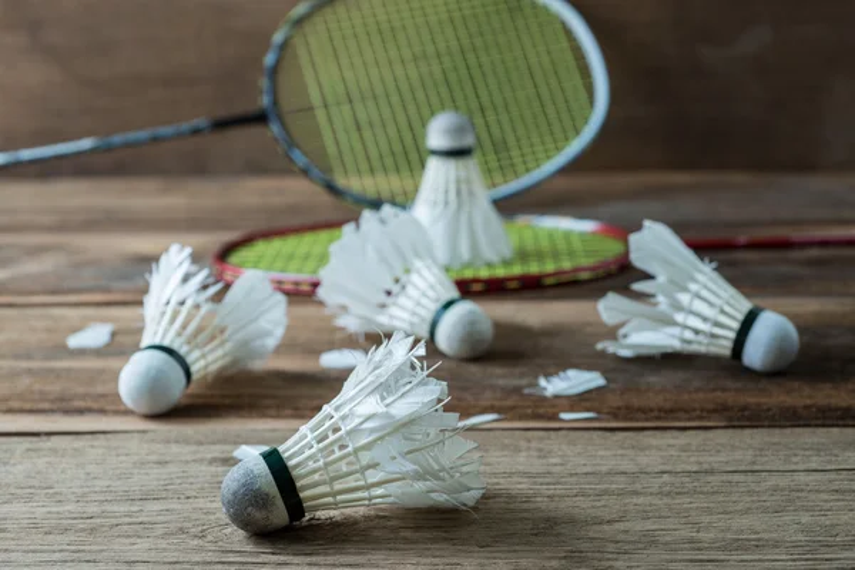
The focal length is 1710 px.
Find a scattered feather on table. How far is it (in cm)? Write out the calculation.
Location: (567, 384)
Edge pixels: (523, 391), (604, 378)
Span in pixels = √((604 - 523)² + (391 - 378)²) = 82 px
True span ≈ 3.6 cm
Distance from the camera = focal length · true span / span in pixels = 1710 · 3.6 / 82 = 75.1 cm
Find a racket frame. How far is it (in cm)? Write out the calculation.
Location: (462, 284)
Edge pixels: (211, 261), (627, 264)
Span in pixels = √((627 - 211)² + (264 - 261)²) = 416 px
True span ≈ 22.4 cm
Distance from the camera = focal length · true span / span in pixels = 1710 · 22.4 / 416 = 92.1 cm
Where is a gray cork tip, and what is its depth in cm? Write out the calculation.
Location: (252, 498)
Edge pixels: (238, 463), (268, 532)
Span in pixels = √((268 - 238)² + (532 - 463)²) = 75 px
True span ≈ 2.6 cm
Distance from the camera = focal length · true span / span in pixels = 1710 · 2.6 / 75 = 59.3 cm
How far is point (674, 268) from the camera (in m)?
0.765
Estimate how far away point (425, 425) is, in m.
0.601
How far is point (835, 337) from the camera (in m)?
0.817
